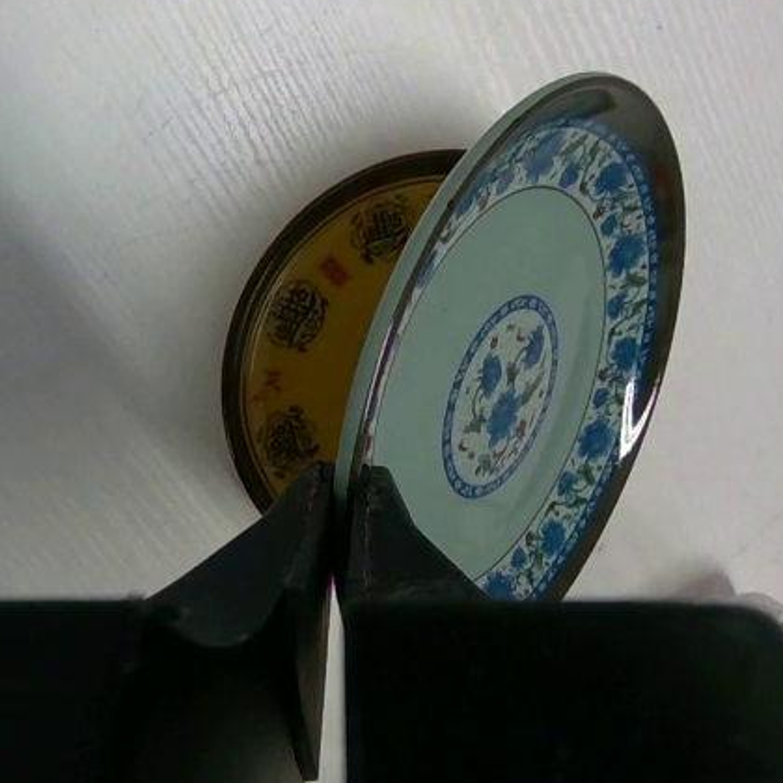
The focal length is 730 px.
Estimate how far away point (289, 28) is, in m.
0.22
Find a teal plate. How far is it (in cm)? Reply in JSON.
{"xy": [509, 371], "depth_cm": 18.6}
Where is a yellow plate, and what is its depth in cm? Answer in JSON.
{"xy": [310, 297], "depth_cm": 23.1}
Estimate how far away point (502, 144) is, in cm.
13.9
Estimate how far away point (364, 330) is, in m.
0.24
